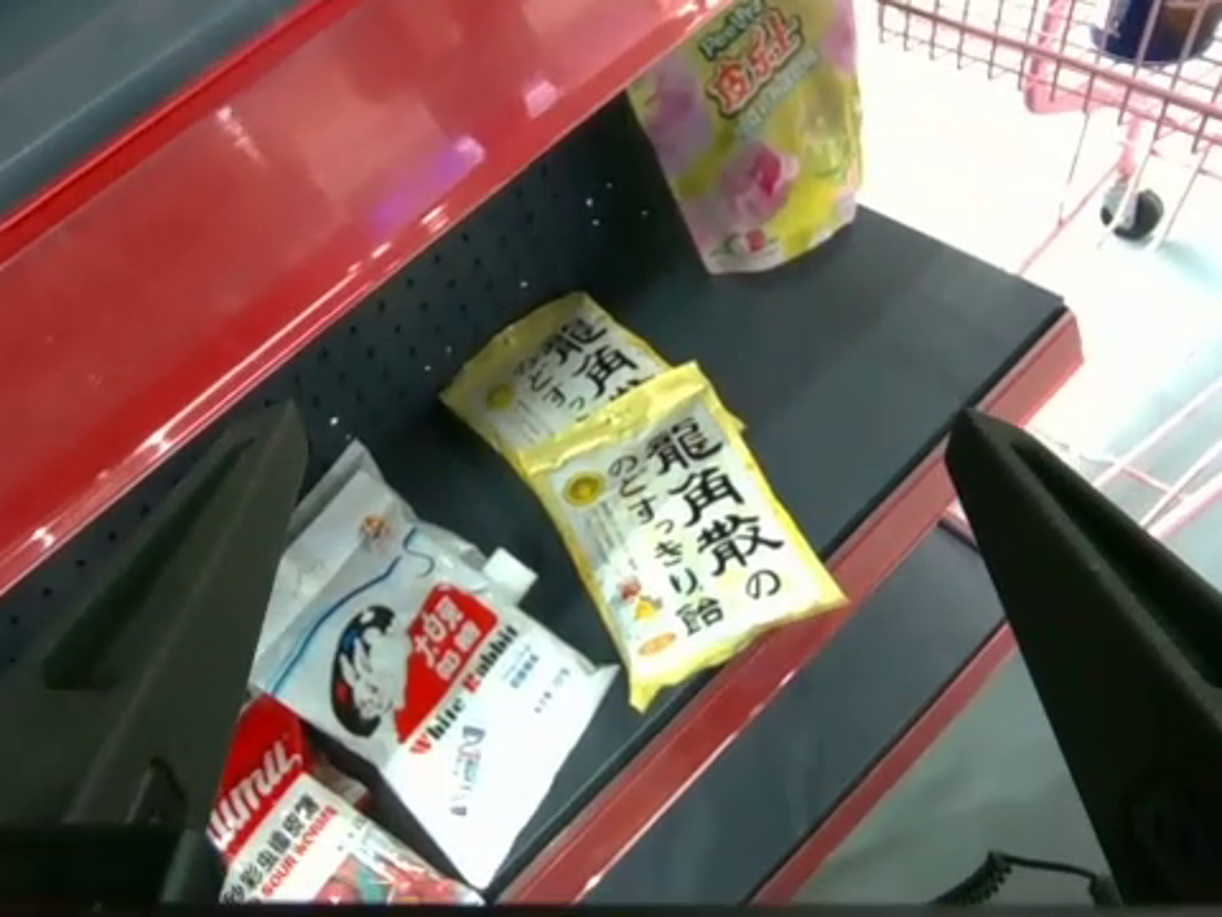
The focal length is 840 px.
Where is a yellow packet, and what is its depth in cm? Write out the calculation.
Location: (703, 571)
Edges: (585, 577), (765, 481)
Apparent span = sqrt((765 - 585)^2 + (577 - 481)^2) = 204 px
Physical span ≈ 12.2 cm
Depth = focal length * physical span / apparent span = 840 * 12.2 / 204 = 50.2 cm
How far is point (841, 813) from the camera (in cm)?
79.7
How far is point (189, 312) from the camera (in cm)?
13.3
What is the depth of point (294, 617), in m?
0.51
